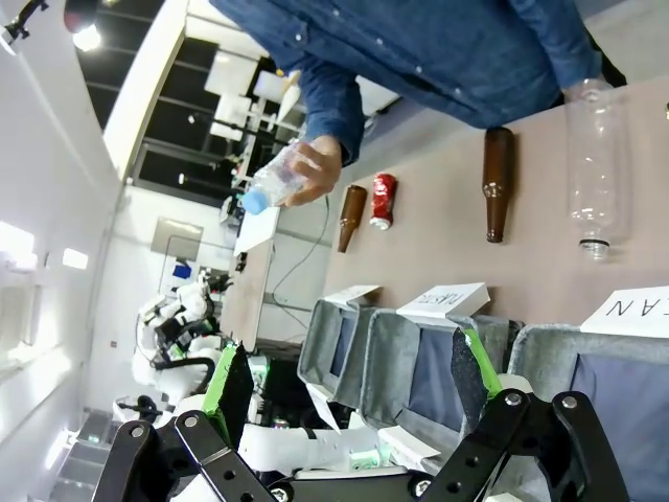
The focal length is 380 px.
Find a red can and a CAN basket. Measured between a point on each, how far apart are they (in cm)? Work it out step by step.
Red can: at (383, 199), depth: about 80.8 cm
CAN basket: at (539, 350), depth: about 37.6 cm
Offset across the image: about 26.4 cm
Depth offset = 80.8 - 37.6 = 43.2 cm
Straight-line distance = sqrt(offset across the image^2 + depth offset^2) = sqrt(26.4^2 + 43.2^2) = 50.6 cm
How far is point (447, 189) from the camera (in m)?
0.654
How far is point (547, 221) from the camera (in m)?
0.451
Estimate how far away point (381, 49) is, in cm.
46.8
